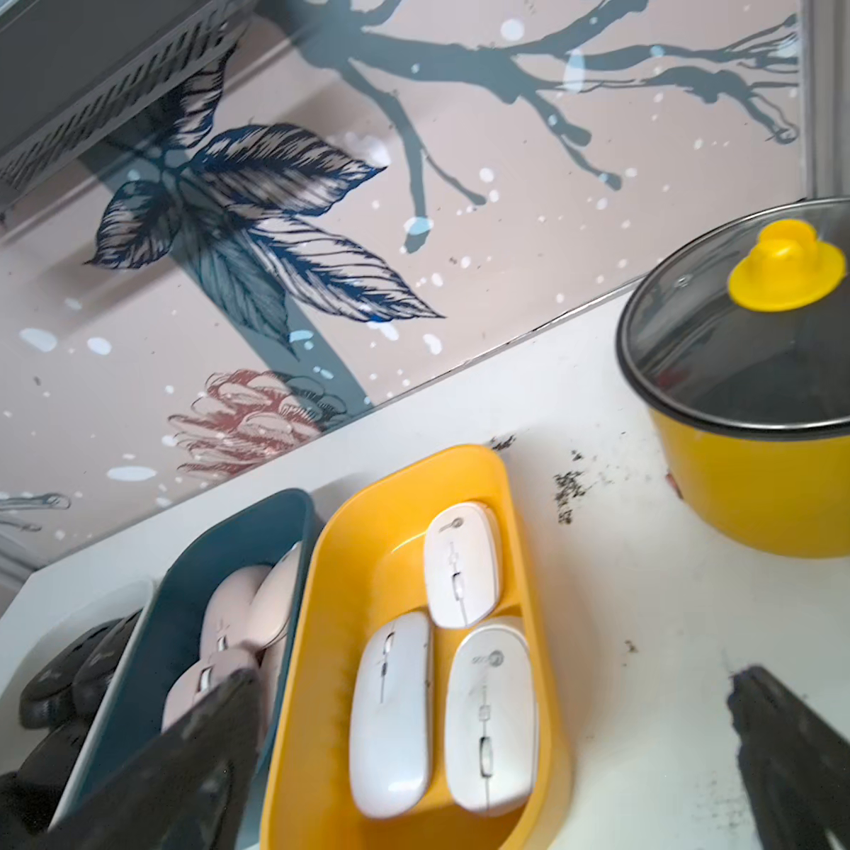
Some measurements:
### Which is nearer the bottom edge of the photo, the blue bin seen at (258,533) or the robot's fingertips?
the robot's fingertips

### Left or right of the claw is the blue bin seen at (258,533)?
left

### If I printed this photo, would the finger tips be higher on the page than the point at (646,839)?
yes

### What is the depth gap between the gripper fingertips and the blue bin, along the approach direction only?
approx. 29.7cm

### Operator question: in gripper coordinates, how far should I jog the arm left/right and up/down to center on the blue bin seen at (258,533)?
23.1cm to the left, then 20.5cm down

